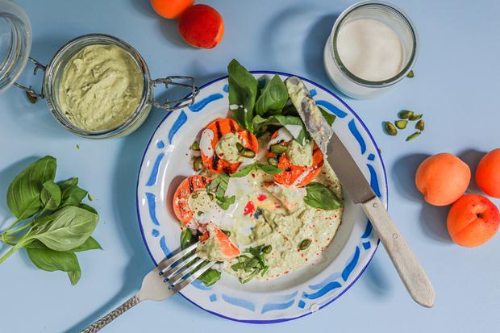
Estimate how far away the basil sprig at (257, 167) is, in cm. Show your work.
Opposite edges: (231, 174), (283, 170)
True size: about 5.0 cm
Size in pixels = sqrt((283 - 231)^2 + (174 - 170)^2) = 52 px
Focal length: about 630 px
Depth = focal length * true size / size in pixels = 630 * 5.0 / 52 = 60.6 cm
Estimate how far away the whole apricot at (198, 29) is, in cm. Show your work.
Opposite edges: (177, 26), (224, 26)
True size: about 4.5 cm
Size in pixels = 224 - 177 = 47 px
Depth = focal length * true size / size in pixels = 630 * 4.5 / 47 = 60.3 cm
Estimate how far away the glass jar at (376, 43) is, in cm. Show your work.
Opposite edges: (370, 0), (370, 98)
True size: about 9.5 cm
Size in pixels = 98 - 0 = 98 px
Depth = focal length * true size / size in pixels = 630 * 9.5 / 98 = 61.1 cm
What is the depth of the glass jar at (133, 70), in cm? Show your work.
Opposite edges: (15, 83), (198, 90)
True size: about 16.8 cm
Size in pixels = sqrt((198 - 15)^2 + (90 - 83)^2) = 183 px
Depth = focal length * true size / size in pixels = 630 * 16.8 / 183 = 57.8 cm
